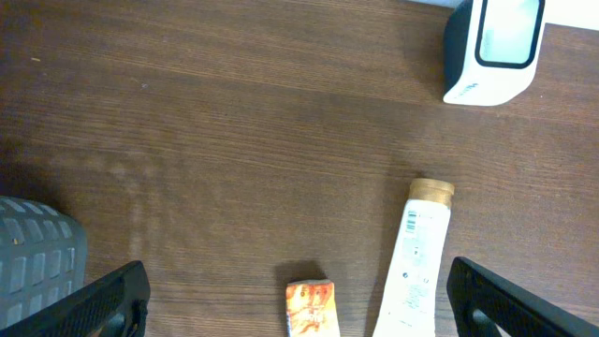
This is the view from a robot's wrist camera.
Where along the depth axis is the surface at 21,217, counting from the camera? Round it.
9 in
Let me check the distance from the surface at 21,217 to the surface at 542,185. Round it.
22 in
Between the surface at 36,193 and the surface at 428,55, how much farther out is the latter? Round it.
3 in
Determine whether the surface at 542,185 or the surface at 147,271 is closer to the camera.
the surface at 147,271
What's the spatial distance between the surface at 428,55 and the surface at 59,82? Round it.
18 in
Estimate the camera's range to the surface at 503,156. Round it.
16 in
Camera-to-surface at 59,82 range? Round it.
14 in
dist the surface at 36,193 to the surface at 147,271? Round it.
6 in
